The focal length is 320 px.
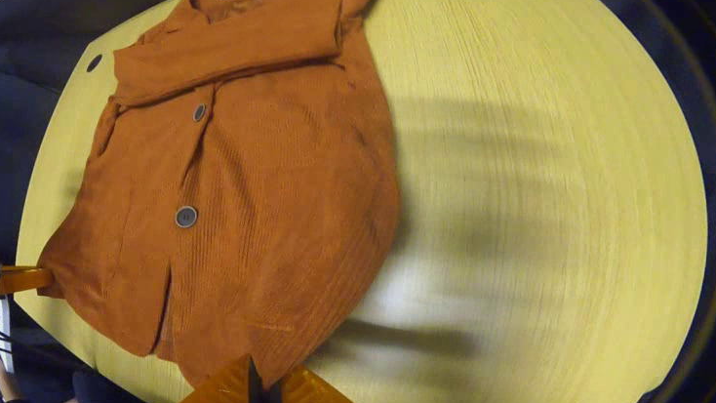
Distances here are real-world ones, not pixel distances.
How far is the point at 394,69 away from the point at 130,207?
0.332m

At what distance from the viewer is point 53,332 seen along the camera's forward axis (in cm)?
27.8

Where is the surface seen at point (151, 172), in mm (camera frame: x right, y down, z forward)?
(-224, -41, 288)

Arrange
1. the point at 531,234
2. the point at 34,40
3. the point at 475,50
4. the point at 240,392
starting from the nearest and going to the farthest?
the point at 240,392, the point at 531,234, the point at 475,50, the point at 34,40

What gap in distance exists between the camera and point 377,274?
0.758ft

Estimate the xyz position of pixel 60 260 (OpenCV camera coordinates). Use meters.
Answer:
(-0.404, 0.090, 0.279)

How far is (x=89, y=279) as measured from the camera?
0.885 feet

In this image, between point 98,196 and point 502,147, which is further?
point 98,196

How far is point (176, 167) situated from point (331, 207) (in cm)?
16.4

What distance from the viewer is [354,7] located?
0.282 m

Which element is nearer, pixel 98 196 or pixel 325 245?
pixel 325 245

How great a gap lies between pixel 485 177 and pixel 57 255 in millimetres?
535

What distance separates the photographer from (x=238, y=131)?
0.278m

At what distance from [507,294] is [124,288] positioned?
36.6cm

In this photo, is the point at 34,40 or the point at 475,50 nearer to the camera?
the point at 475,50

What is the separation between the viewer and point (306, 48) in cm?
27.1

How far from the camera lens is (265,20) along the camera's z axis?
1.041ft

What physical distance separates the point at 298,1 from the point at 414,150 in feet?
0.886

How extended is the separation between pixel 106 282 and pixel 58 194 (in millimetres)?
259

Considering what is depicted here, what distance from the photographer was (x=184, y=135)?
0.284m

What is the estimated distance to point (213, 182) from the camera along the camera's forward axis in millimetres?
261

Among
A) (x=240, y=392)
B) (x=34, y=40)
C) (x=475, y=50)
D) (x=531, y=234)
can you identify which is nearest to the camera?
(x=240, y=392)

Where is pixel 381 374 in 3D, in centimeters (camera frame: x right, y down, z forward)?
(2.8, 14.6, 20.6)
